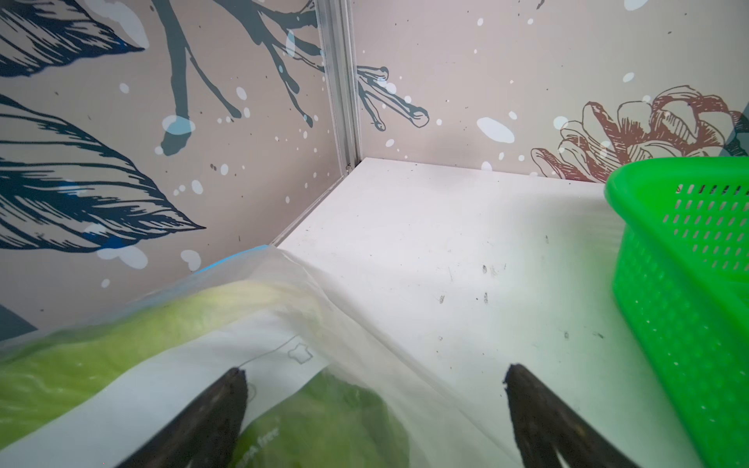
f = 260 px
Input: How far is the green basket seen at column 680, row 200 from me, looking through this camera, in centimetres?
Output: Around 21.2 cm.
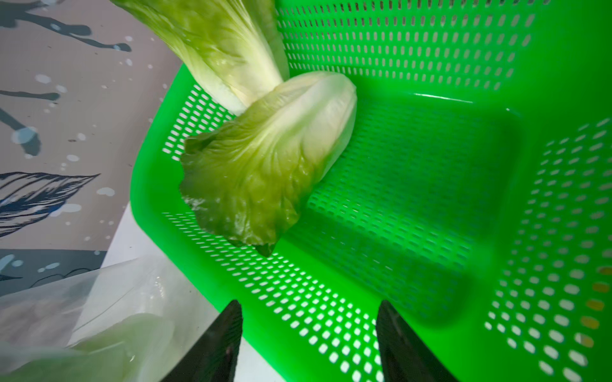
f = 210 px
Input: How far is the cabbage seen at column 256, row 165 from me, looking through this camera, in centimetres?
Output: Around 17.3 cm.
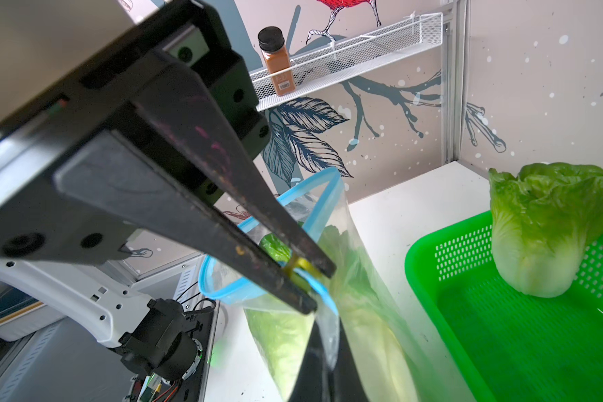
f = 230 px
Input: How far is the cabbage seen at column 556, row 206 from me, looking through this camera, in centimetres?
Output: Around 27.7 cm.
